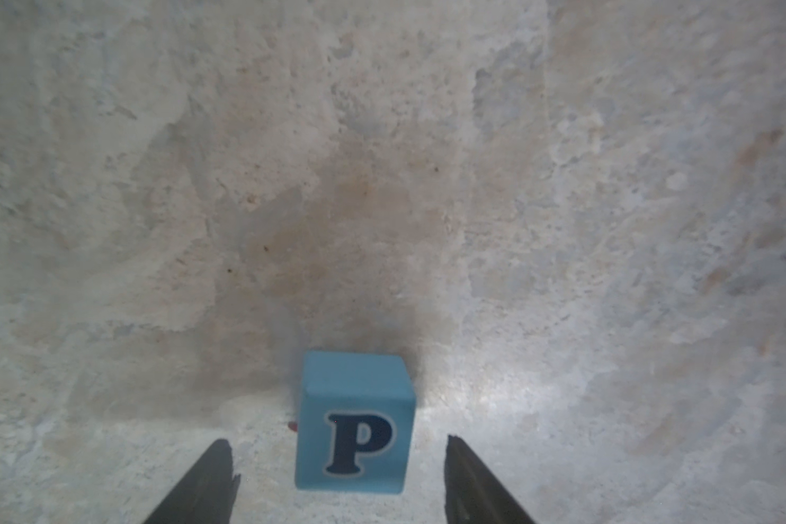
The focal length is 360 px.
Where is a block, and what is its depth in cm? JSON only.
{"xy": [357, 402], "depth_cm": 8.4}
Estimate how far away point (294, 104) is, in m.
0.083
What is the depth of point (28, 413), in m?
0.098
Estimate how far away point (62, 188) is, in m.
0.085
